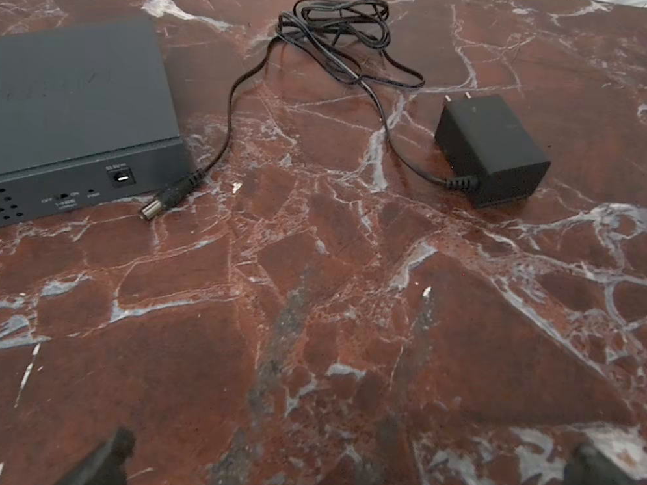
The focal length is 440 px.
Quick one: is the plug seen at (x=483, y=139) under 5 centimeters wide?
Yep
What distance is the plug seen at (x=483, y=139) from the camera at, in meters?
0.215 meters
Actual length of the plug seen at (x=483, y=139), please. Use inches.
2.2 inches
